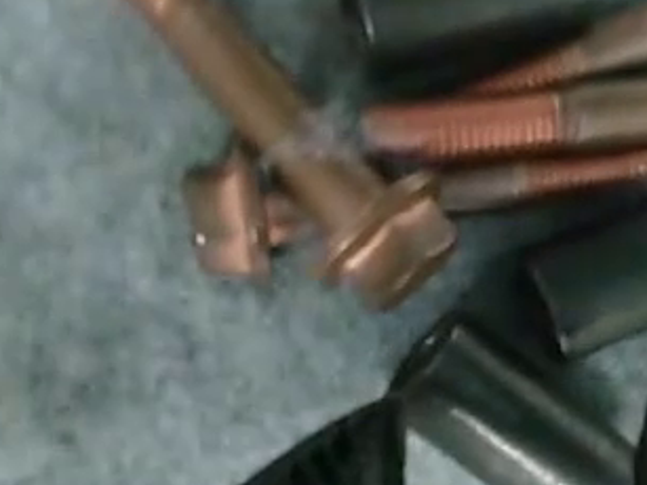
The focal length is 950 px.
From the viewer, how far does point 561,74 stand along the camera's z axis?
0.130 m

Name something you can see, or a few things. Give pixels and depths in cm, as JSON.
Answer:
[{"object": "bolts", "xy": [584, 110], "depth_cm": 12.6}]

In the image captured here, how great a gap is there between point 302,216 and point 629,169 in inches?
1.85

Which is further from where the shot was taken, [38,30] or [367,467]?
[38,30]

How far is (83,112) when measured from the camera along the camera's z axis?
0.442 feet

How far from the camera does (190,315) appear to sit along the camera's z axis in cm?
13.5

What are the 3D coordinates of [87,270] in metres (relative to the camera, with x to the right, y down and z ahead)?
(-0.031, 0.004, 0.134)

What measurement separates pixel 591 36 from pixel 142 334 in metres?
0.074

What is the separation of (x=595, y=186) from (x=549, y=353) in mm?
25

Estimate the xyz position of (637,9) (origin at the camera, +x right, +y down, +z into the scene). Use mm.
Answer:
(45, -34, 131)

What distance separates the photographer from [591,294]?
0.405 feet

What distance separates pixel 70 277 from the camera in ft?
0.440

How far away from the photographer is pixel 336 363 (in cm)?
13.5

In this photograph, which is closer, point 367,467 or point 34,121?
point 367,467

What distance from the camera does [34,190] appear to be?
0.134 metres

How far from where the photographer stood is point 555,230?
0.136 m

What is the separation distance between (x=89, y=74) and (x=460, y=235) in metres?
0.055
